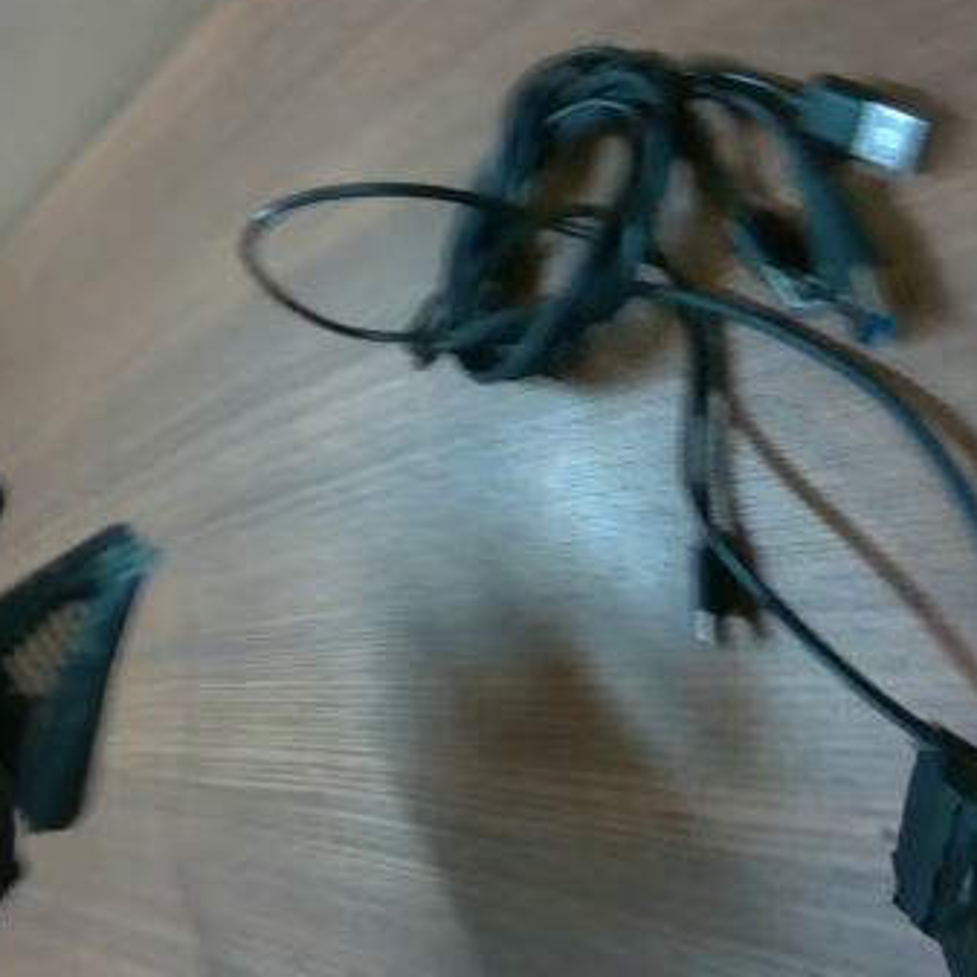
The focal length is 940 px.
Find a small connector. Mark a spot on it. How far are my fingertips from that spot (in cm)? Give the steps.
Where the fingertips would meet: pixel (466, 798), depth ≈ 9.5 cm
Small connector: pixel (847, 120), depth ≈ 20.4 cm
Ahead = object depth - fingertip depth = 20.4 - 9.5 = 10.9 cm
Right of the fingertips ≈ 8.3 cm
Down from the fingertips ≈ -10.7 cm
Total distance = √(ahead² + right² + down²) = √(10.9² + 8.3² + (-10.7)²) = 17.4 cm
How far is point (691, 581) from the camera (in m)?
0.225
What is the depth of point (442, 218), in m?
0.316
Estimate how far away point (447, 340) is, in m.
0.277
